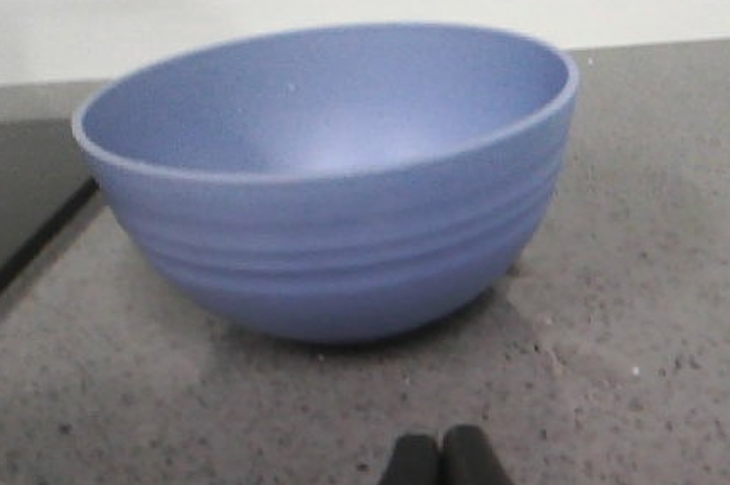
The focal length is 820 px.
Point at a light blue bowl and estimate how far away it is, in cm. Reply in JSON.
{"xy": [331, 184], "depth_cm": 18.7}
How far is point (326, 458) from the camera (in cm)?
21.5
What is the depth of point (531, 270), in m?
0.292
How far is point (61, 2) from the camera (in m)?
0.540
